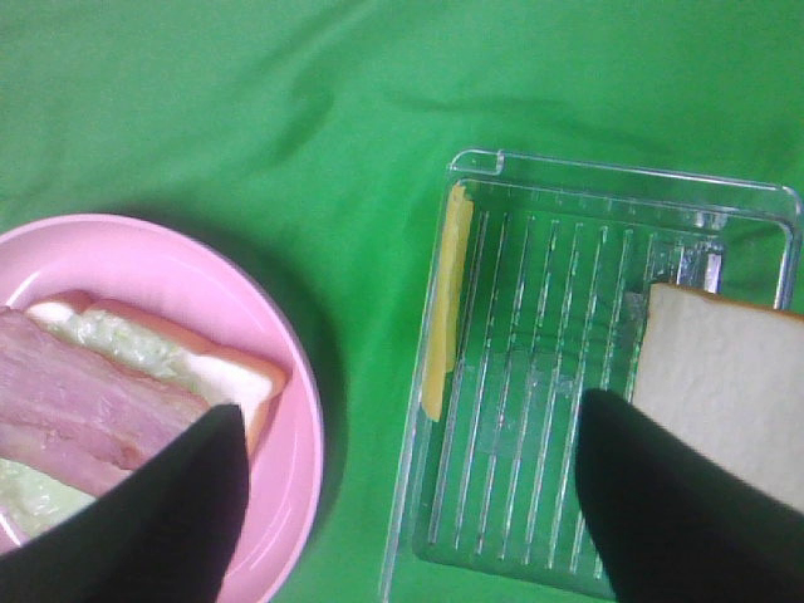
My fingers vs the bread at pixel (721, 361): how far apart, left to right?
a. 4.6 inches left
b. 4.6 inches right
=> b
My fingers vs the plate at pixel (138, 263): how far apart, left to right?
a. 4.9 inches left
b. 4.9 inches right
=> a
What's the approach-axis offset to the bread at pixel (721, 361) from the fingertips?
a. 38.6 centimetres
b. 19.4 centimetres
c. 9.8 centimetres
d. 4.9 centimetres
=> c
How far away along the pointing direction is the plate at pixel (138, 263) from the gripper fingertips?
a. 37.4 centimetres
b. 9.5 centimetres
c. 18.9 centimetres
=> c
